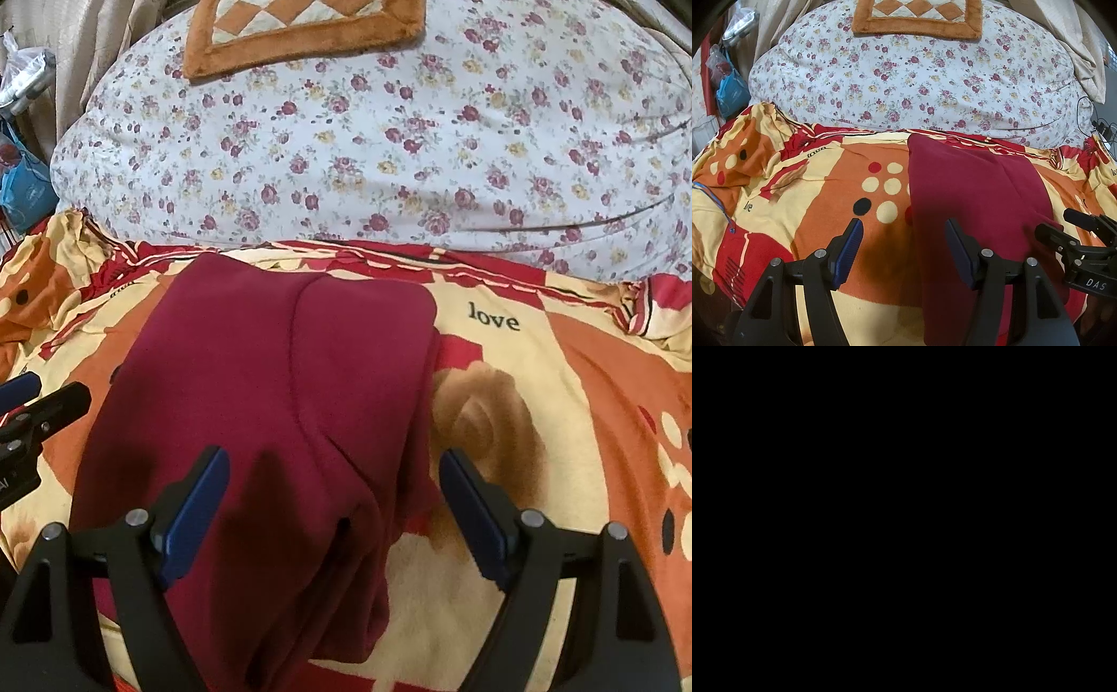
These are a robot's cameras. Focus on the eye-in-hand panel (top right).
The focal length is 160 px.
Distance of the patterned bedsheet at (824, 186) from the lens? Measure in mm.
258 mm
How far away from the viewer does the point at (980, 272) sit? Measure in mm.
63 mm
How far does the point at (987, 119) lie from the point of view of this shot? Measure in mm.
390 mm
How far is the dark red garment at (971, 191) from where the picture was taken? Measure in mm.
165 mm
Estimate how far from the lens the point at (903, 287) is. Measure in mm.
150 mm
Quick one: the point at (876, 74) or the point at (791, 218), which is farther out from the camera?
the point at (876, 74)
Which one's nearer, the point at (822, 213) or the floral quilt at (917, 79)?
the point at (822, 213)
